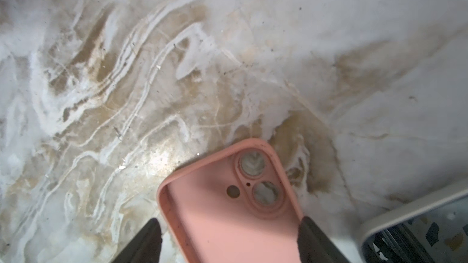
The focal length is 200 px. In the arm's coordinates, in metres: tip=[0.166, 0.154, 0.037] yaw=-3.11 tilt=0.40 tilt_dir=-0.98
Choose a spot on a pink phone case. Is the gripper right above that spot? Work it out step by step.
Pink phone case: pixel (235, 235)
Spot straight below the gripper: (237, 201)
Error right in the image ≈ -0.001 m
Error up in the image ≈ -0.020 m
Image right, in the arm's axes = (cos(yaw), sin(yaw)) = (cos(-3.11), sin(-3.11)) = (-1.000, -0.032)
Image up, in the arm's axes = (-sin(yaw), cos(yaw)) = (0.032, -1.000)
Move = error right × image right + error up × image up = -0.001 × (-1.000, -0.032) + (-0.020) × (0.032, -1.000) = (0.000, 0.020) m
New position = tip + move = (0.166, 0.154) + (0.000, 0.020) = (0.166, 0.174) m
Distance to move = √(0.000² + 0.020²) = 0.02000 m
Lined up (within 0.02 m)? 0.02000 ≥ 0.02, so no
